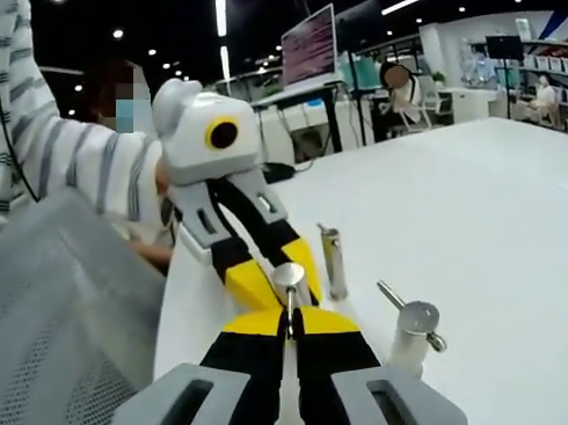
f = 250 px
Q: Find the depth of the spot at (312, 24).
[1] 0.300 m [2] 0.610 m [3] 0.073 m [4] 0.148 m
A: 2
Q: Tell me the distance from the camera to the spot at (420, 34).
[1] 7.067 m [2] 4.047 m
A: 2
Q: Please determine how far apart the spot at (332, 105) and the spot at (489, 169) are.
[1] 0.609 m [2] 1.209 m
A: 1
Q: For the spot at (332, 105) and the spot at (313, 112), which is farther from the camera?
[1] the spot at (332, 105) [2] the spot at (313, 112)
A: 2
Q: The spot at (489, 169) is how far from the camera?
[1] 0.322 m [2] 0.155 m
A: 1
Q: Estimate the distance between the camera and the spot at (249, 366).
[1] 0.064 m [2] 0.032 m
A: 1
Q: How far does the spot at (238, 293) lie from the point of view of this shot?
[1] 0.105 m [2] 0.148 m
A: 2
